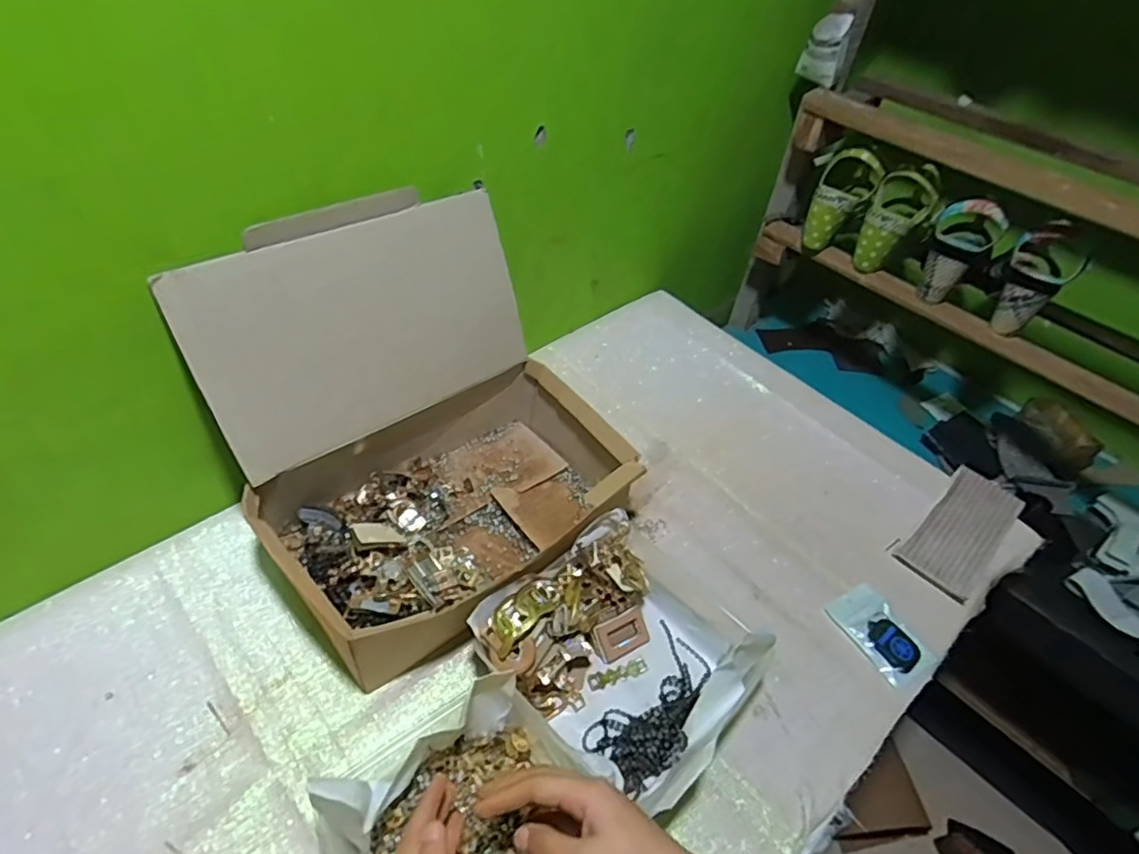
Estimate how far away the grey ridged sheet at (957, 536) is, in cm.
71.6
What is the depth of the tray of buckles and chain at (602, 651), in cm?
55.8
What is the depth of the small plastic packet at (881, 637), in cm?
63.5
